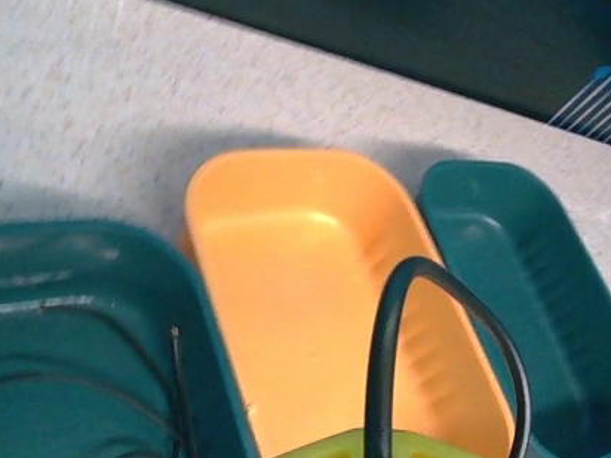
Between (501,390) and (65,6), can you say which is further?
(65,6)

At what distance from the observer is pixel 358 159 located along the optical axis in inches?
15.83

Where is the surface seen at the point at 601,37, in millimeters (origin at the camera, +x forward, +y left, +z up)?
(591, -317, 206)

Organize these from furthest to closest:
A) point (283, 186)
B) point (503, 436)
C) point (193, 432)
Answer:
1. point (283, 186)
2. point (503, 436)
3. point (193, 432)

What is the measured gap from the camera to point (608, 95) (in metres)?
0.668

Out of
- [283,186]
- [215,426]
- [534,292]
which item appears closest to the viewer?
[215,426]

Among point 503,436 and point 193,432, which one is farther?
point 503,436

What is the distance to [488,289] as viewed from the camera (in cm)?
48.3

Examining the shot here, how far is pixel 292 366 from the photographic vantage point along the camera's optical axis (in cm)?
36.9

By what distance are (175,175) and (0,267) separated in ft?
0.472

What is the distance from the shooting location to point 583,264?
0.466 m

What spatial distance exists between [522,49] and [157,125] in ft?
1.278

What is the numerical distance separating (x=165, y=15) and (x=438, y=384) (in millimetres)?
364

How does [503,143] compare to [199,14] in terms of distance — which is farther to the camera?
[503,143]

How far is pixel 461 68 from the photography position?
0.609 metres

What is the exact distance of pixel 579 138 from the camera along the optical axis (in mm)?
708

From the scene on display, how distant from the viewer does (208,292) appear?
0.301 meters

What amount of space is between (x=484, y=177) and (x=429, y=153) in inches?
3.32

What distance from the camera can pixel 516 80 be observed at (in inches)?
24.90

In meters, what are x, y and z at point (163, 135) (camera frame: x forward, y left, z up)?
(0.428, 0.100, 0.066)

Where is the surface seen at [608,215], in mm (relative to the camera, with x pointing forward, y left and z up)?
(642, -356, 16)

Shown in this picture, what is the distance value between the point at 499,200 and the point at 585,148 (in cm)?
27.4

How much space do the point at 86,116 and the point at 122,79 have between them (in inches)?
1.85
